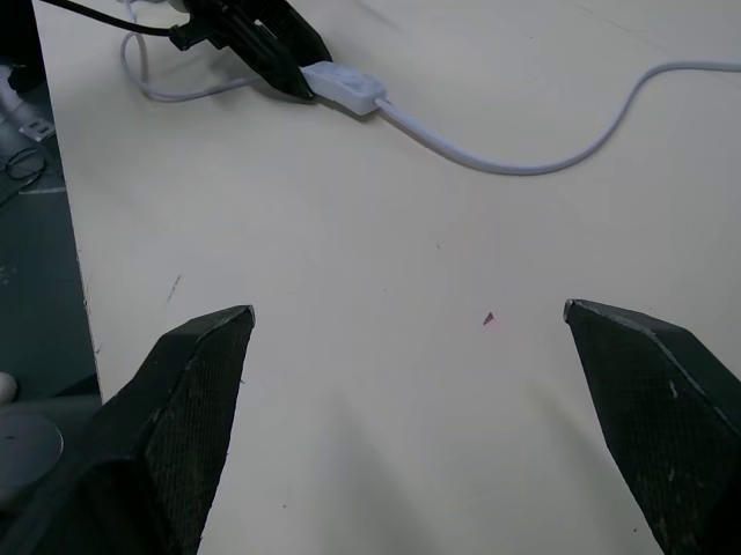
width (the switch located at (344,83)):
2.6 centimeters
camera range to the switch located at (344,83):
29.1 centimeters
